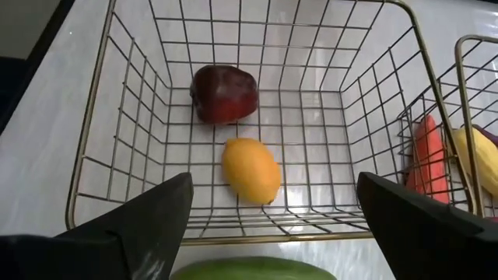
With y measured downward from the top of the image, whose center has the lower y number, the yellow-orange fruit near (250,169) or the dark red round fruit near (226,92)?
the dark red round fruit

If a banner gradually covered the image from the top down, which of the yellow-orange fruit near (250,169) or the dark red round fruit near (226,92) would be hidden first?
the dark red round fruit

